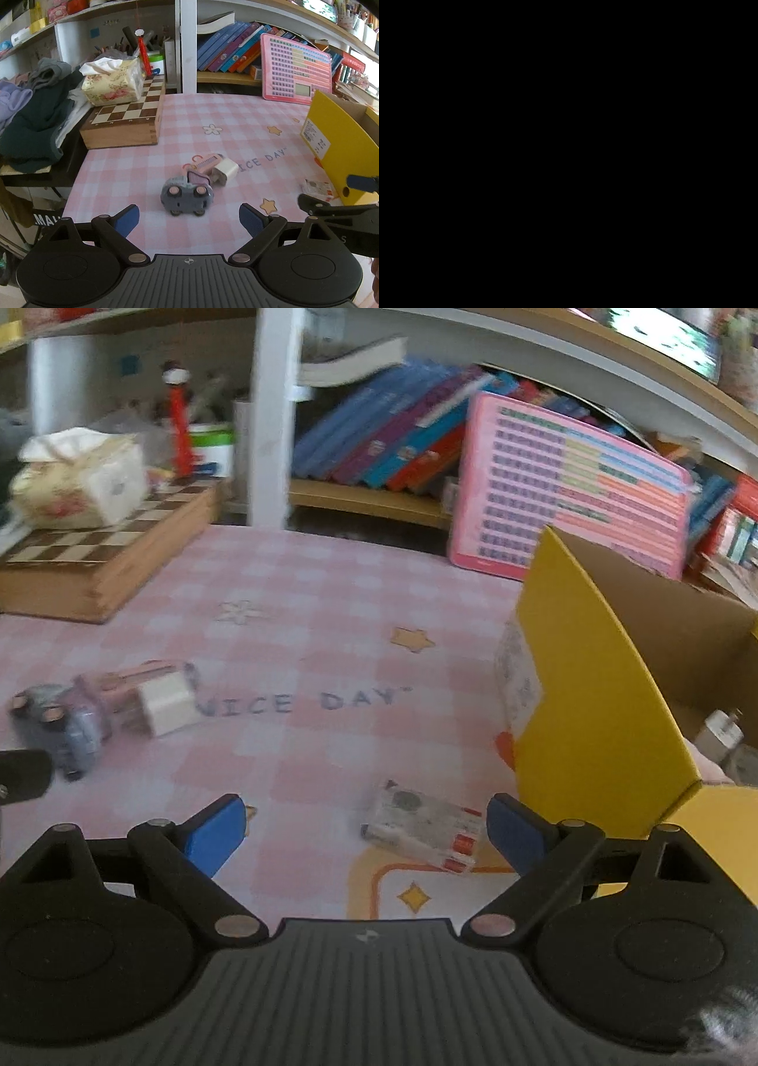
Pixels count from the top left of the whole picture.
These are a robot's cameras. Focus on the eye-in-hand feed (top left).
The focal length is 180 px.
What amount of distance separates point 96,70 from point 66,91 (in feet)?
0.38

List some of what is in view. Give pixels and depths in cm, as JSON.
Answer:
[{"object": "tissue pack", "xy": [111, 81], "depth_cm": 28.6}, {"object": "wooden chessboard box", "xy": [125, 123], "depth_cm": 28.2}, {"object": "white charger block", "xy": [225, 171], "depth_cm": 23.7}, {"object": "grey toy car", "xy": [186, 197], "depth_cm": 19.7}, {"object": "pink board", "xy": [295, 70], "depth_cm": 43.8}]

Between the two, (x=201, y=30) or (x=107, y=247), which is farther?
(x=201, y=30)

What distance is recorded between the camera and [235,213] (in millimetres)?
220

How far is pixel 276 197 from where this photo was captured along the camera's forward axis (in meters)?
0.23

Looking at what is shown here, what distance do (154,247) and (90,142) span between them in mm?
229

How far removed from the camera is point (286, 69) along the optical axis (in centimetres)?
43.7

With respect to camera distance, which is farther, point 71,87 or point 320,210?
point 71,87

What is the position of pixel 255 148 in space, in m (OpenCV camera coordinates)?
(0.119, -0.027, 0.311)

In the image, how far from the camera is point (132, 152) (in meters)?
0.30

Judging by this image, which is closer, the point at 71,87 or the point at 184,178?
the point at 184,178

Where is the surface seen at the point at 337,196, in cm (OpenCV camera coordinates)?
(26.0, 5.8, 22.7)

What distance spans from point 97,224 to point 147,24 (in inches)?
29.44

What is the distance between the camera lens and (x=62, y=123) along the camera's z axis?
27.6 cm

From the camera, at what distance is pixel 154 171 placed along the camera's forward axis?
0.890 feet

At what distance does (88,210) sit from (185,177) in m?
0.15

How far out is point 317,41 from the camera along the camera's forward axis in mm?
452

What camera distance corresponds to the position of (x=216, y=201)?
0.23m
